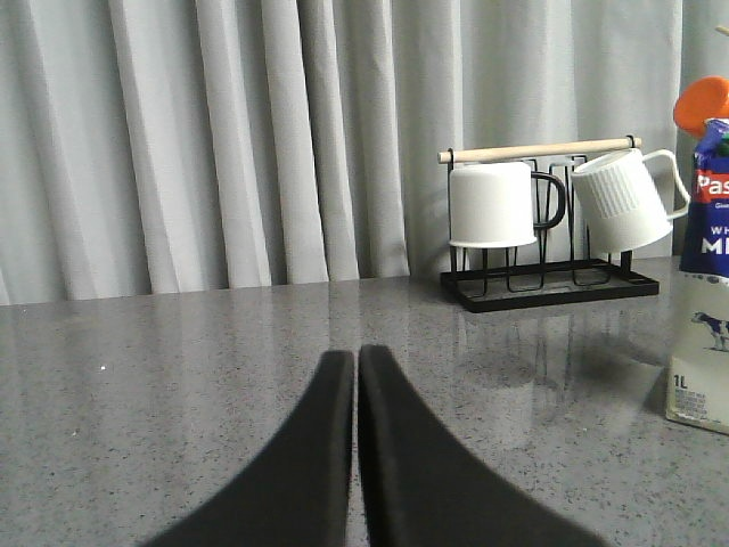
What is the distance between the camera and pixel (291, 197)?

759 mm

Any idea how far pixel (291, 197) is from pixel (309, 219)?

38 mm

Judging by depth only, is pixel (611, 319) nearer to the viewer than pixel (238, 258)? Yes or no?

yes

Please tell me the depth of pixel (186, 410) as seen from the camera.

438 mm

For this image, determine the depth of pixel (492, 64).

765 mm

Tell me the distance from the viewpoint to pixel (350, 45).

754 mm

the depth at pixel (309, 219)?

766 mm

what's the real distance pixel (350, 45) to pixel (186, 410)

523 mm

